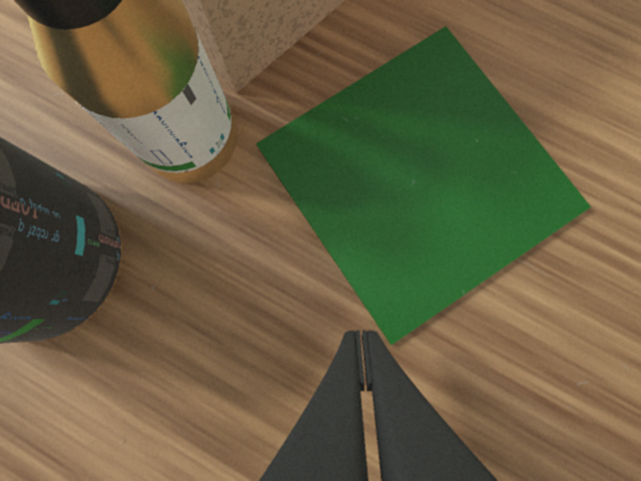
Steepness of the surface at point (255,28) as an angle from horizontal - 90°
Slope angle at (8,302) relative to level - 90°
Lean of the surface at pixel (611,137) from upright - 90°
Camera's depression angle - 80°
